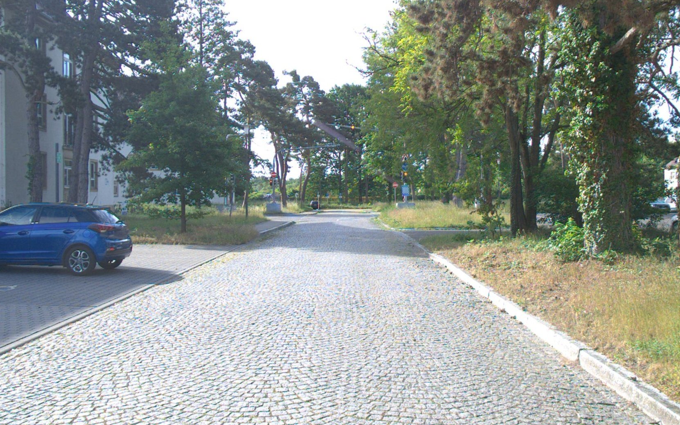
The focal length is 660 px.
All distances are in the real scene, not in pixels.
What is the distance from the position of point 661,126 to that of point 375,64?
32.9ft

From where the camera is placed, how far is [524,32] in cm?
819

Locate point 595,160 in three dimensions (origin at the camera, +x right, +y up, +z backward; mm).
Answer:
(4492, 871, -11450)

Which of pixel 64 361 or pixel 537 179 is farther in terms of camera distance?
pixel 537 179

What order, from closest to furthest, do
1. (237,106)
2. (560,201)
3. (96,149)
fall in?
(560,201) < (96,149) < (237,106)

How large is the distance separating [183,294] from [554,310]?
21.0ft

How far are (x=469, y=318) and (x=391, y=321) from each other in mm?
1130

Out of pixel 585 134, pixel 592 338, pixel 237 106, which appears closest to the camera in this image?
pixel 592 338

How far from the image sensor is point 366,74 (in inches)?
954

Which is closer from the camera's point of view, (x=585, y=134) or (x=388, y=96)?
(x=585, y=134)

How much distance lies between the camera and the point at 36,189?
34.1m

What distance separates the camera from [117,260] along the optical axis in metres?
14.7

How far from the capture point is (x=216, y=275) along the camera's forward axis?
14.4 metres

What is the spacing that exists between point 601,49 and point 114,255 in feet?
34.8

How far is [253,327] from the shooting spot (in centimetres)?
802

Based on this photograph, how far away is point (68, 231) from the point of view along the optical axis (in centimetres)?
1421

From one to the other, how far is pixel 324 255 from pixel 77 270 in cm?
669

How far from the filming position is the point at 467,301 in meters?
10.2

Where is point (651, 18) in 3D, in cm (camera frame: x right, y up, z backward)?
(331, 196, -687)

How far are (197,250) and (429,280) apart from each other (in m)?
11.2

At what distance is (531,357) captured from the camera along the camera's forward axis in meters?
6.66

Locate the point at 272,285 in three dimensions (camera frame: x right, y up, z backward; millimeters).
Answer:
(-1220, -1269, -11997)
